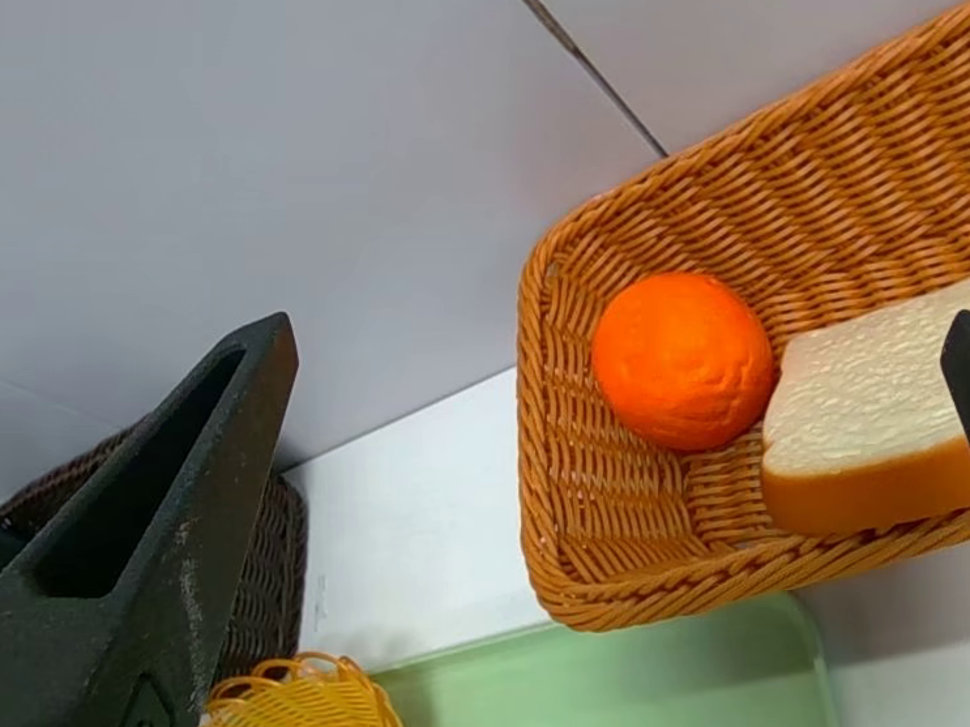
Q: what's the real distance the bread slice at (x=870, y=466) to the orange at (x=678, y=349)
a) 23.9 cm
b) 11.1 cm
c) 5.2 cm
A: b) 11.1 cm
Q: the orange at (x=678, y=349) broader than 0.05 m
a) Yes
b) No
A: a) Yes
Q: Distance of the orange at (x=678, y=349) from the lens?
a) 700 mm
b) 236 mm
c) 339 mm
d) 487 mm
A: c) 339 mm
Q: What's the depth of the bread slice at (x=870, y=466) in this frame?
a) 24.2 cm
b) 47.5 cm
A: a) 24.2 cm
